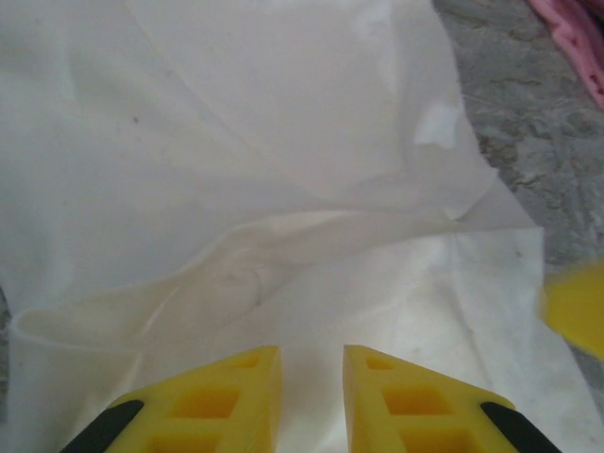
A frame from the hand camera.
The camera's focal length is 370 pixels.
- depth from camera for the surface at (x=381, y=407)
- Approx. 6.3 cm.
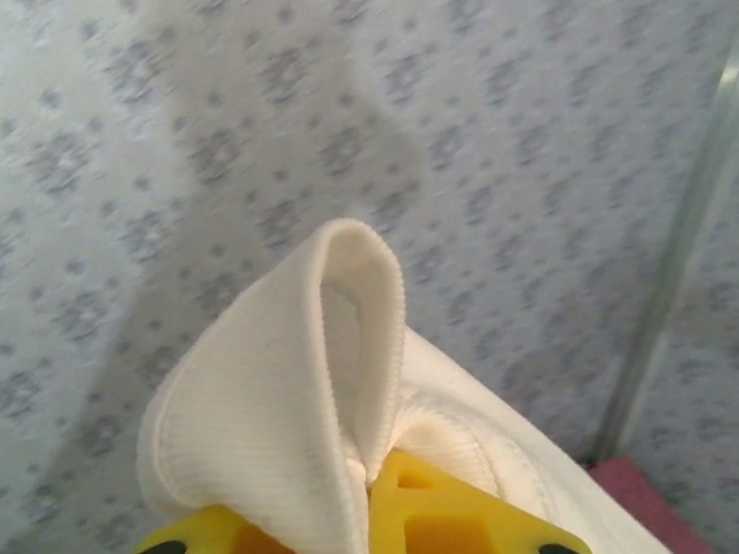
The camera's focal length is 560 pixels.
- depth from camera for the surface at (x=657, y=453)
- Approx. 90.4 cm.
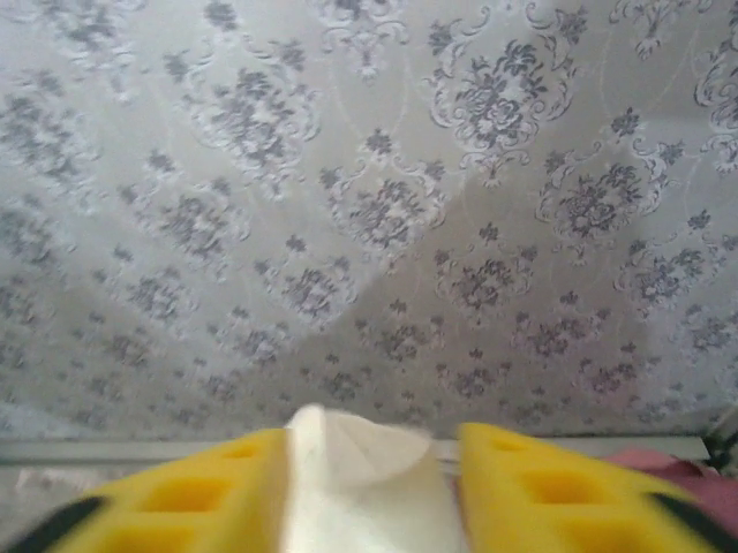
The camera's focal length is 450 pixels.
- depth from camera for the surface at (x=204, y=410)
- Approx. 45.0 cm.
